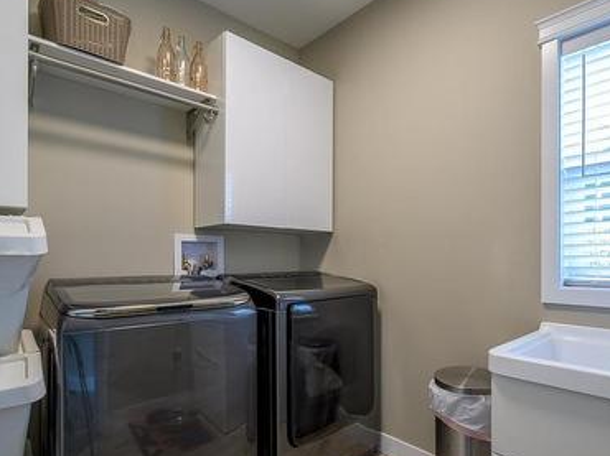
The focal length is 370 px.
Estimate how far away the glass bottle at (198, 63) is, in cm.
185.4
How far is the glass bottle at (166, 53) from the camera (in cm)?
177.2
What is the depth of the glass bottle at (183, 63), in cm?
179.8
